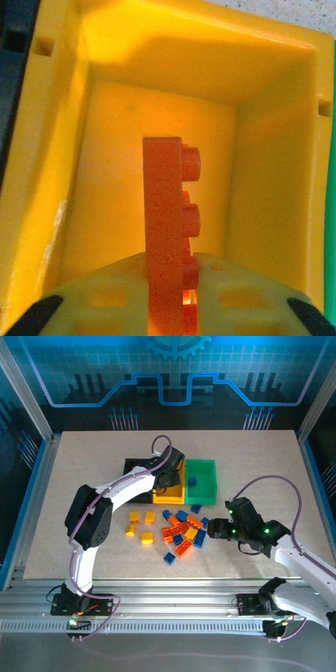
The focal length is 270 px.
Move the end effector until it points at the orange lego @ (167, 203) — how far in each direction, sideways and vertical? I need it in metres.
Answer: 0.002 metres to the left, 0.033 metres up
